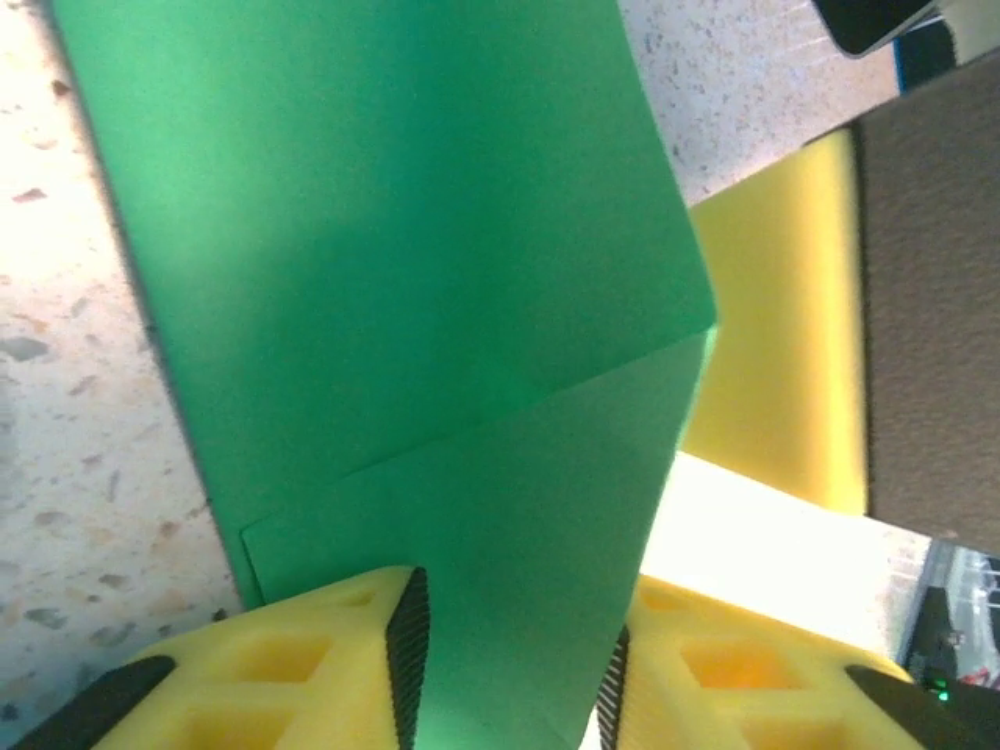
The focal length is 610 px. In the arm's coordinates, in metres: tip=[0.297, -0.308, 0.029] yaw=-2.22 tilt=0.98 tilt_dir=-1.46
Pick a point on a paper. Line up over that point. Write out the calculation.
Paper: at (407, 266)
Going straight down, the gripper lands at: (508, 597)
Error right in the image ≈ -0.023 m
Error up in the image ≈ 0.047 m
Image right, in the arm's axes = (cos(yaw), sin(yaw)) = (cos(-2.22), sin(-2.22)) = (-0.605, -0.797)
Image up, in the arm's axes = (-sin(yaw), cos(yaw)) = (0.797, -0.605)
Move = error right × image right + error up × image up = -0.023 × (-0.605, -0.797) + 0.047 × (0.797, -0.605) = (0.051, -0.010) m
New position = tip + move = (0.297, -0.308) + (0.051, -0.010) = (0.348, -0.318) m
Length of the move = √(0.051² + (-0.010)²) = 0.052 m
Lined up already (within 0.02 m)? 0.052 ≥ 0.02, so no
